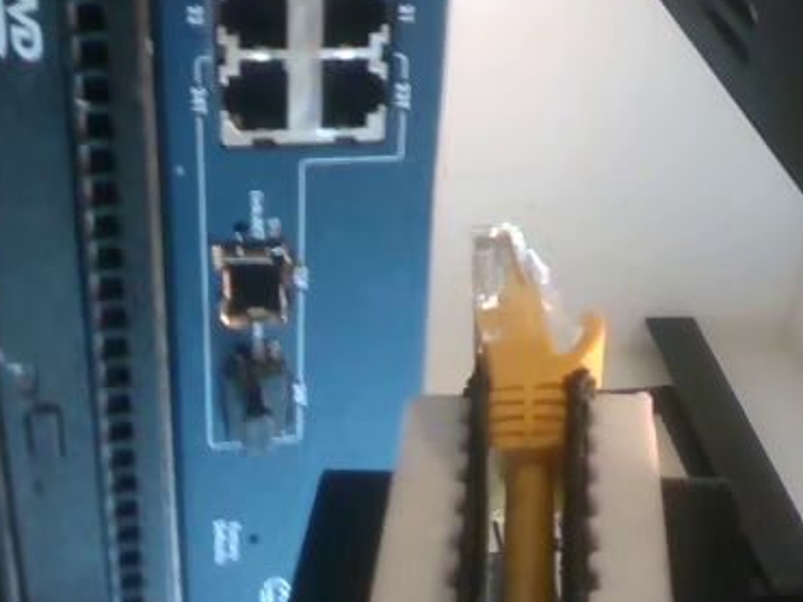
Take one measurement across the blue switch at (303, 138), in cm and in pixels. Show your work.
True size ≈ 4.3 cm
Edge pixels: (165, 138), (436, 138)
Size in pixels = 436 - 165 = 271 px
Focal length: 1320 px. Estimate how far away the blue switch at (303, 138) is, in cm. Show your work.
Depth = focal length × true size / size in pixels = 1320 × 4.3 / 271 = 20.9 cm
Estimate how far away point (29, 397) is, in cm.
21.1
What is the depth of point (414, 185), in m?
0.223
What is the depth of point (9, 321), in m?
0.203
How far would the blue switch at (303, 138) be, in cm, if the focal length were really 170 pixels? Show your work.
Depth = focal length × true size / size in pixels = 170 × 4.3 / 271 = 2.7 cm
